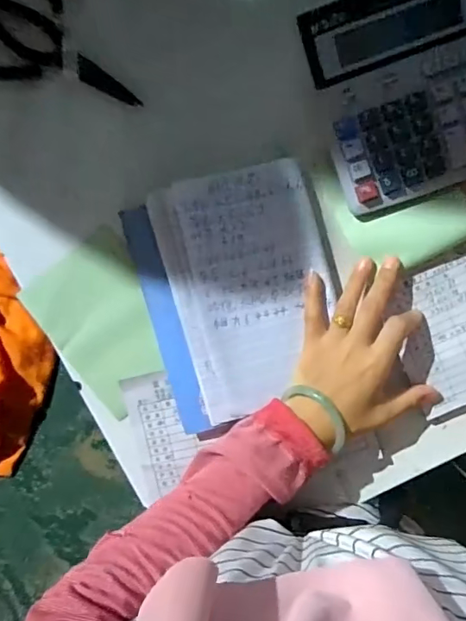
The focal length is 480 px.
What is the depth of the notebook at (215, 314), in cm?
41.9
